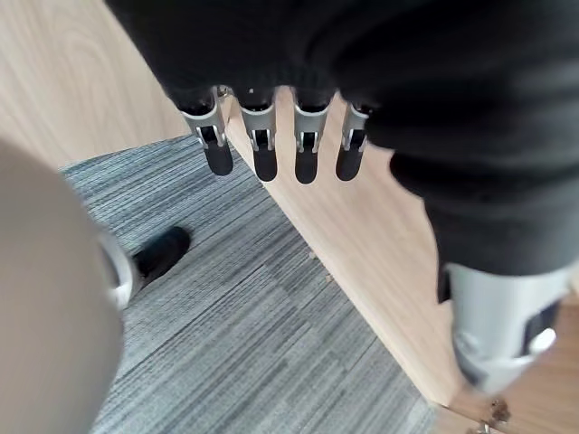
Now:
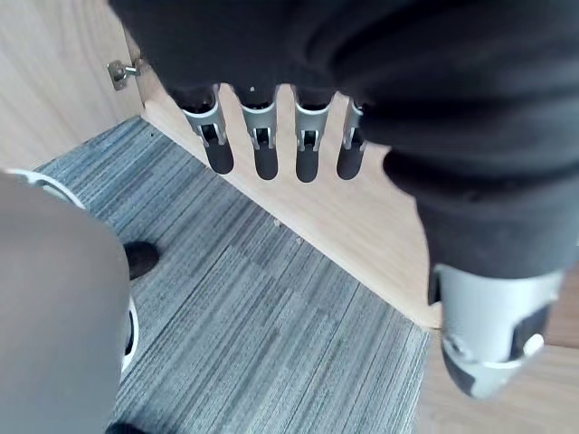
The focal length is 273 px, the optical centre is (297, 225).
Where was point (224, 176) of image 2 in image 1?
[275, 198]
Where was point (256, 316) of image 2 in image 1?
[270, 341]
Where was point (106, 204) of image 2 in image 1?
[168, 197]
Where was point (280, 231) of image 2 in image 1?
[313, 263]
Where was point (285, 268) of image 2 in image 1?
[309, 300]
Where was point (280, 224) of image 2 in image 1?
[315, 257]
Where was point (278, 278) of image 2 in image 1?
[300, 309]
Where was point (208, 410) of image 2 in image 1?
[201, 422]
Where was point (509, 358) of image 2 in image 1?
on the gripper
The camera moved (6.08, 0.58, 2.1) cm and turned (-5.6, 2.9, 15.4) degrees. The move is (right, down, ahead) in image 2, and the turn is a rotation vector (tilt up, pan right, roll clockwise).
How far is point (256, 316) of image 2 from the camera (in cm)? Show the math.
In image 1: (270, 341)
Lens distortion: small
With the camera's turn undone = (270, 341) rotated by (5.6, -2.9, -15.4) degrees = (285, 316)
Parallax in x = 285 − 256 = 29 px
Pixels from centre = 285 − 297 = -12 px
Depth = (focal length × move right − pixels from centre × move ahead) / parallax = (273 × 6.08 − (-12) × 2.1) / 29 = (1659.84 − (-25.2)) / 29 = 1685.04 / 29 = 58.1 cm
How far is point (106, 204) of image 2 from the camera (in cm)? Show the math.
In image 1: (168, 197)
Lens distortion: small
With the camera's turn undone = (168, 197) rotated by (5.6, -2.9, -15.4) degrees = (143, 208)
Parallax in x = 143 − 106 = 37 px
Pixels from centre = 143 − 297 = -154 px
Depth = (focal length × move right − pixels from centre × move ahead) / parallax = (273 × 6.08 − (-154) × 2.1) / 37 = (1659.84 − (-323.4)) / 37 = 1983.24 / 37 = 53.6 cm
